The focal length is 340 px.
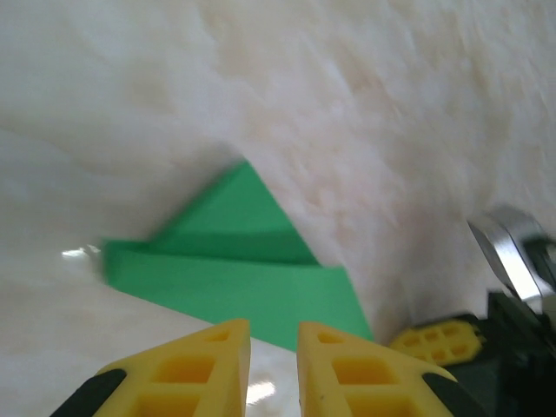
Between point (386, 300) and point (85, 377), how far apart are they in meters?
0.17

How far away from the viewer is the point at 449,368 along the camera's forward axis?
16.6 cm

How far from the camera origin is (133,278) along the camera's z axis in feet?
0.44

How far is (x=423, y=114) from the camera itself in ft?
0.82

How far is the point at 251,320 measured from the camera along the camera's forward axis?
0.518 ft

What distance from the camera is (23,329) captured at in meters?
0.12

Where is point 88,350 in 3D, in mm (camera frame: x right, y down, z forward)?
(-69, 52, 126)

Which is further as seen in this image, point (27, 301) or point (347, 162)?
point (347, 162)

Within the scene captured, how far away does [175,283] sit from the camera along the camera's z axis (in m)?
0.14

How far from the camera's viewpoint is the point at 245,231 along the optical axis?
0.16 meters

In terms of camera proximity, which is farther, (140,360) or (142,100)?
(142,100)

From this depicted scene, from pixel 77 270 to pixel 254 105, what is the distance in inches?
4.20

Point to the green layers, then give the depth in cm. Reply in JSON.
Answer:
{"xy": [252, 278], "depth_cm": 15.4}

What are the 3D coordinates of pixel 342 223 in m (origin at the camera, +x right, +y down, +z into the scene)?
(0.041, 0.007, 0.201)

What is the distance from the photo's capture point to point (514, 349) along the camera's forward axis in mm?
160

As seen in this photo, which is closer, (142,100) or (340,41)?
(142,100)

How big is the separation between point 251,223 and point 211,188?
0.02 metres

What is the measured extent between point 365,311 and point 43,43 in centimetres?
20.5
